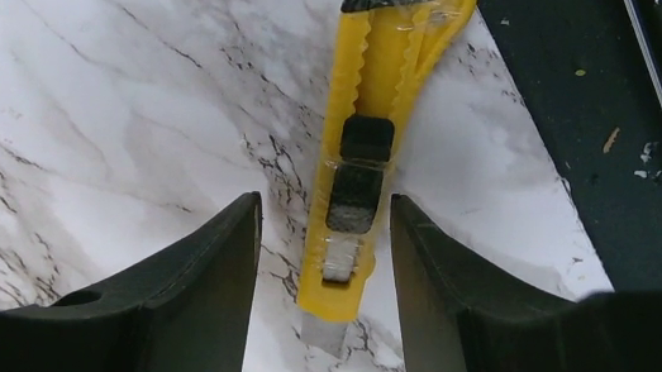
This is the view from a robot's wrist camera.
**Question:** Side offset from my fingertips to the slim plastic utility knife near (409, 3)?
**Answer:** Right 0.9 inches

**Question:** How far ahead along the tool axis is the slim plastic utility knife near (409, 3) from the TCP?
**Answer:** Approximately 1.0 inches

